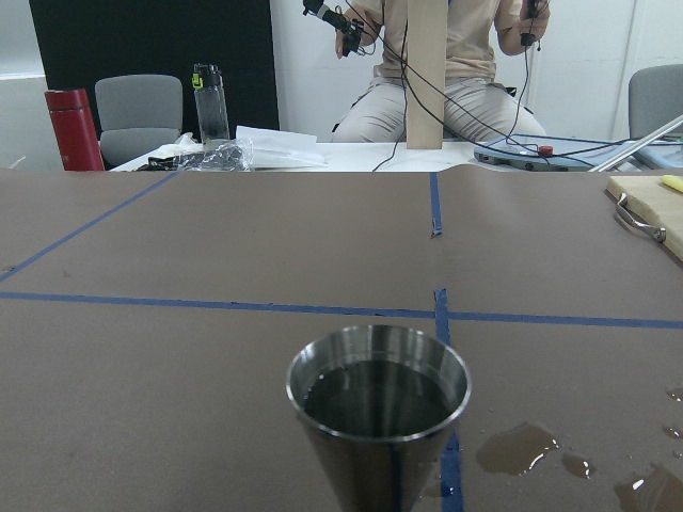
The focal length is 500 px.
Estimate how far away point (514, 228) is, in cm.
52.1
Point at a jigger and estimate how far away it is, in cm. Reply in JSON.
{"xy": [378, 394], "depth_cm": 14.9}
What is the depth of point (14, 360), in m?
0.342
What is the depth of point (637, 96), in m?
1.834
